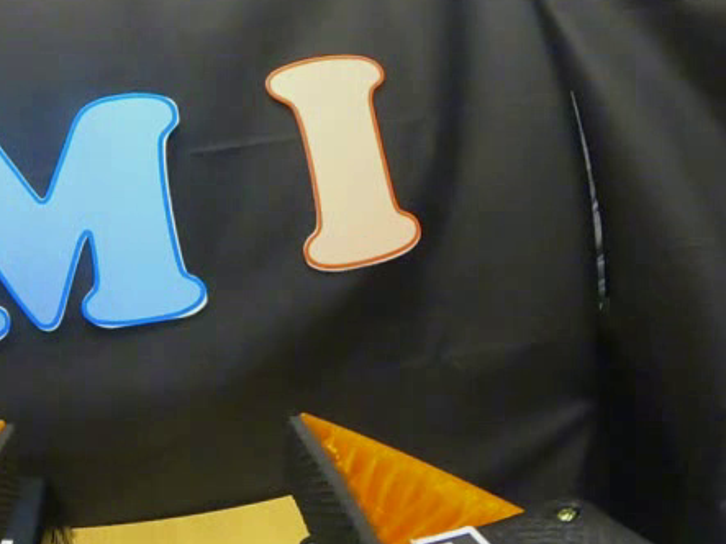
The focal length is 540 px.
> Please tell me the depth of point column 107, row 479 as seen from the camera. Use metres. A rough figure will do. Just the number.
0.56
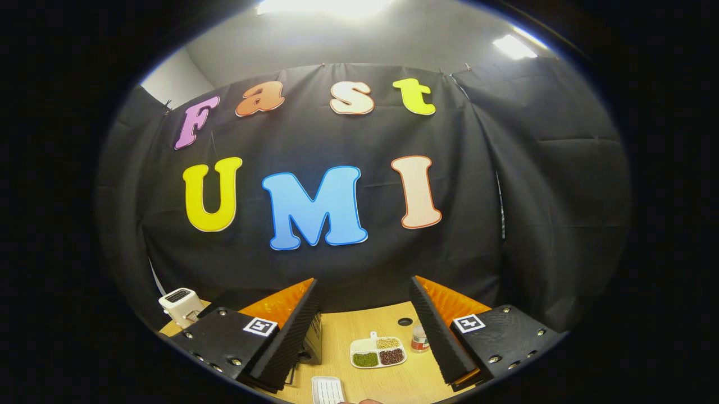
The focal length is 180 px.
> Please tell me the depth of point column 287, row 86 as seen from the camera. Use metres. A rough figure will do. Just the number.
0.58
